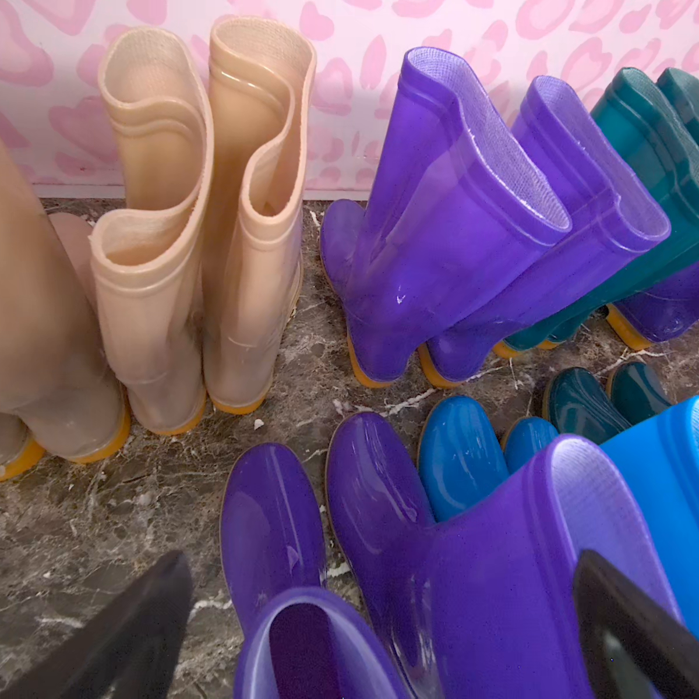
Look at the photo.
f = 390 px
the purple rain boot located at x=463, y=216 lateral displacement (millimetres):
right: 53
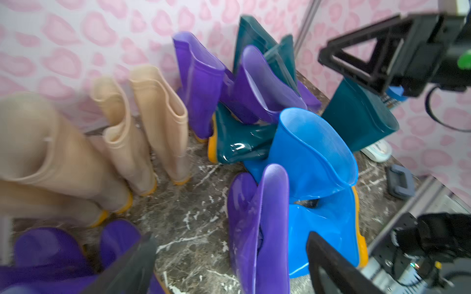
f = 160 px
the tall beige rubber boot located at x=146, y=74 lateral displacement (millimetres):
left: 160
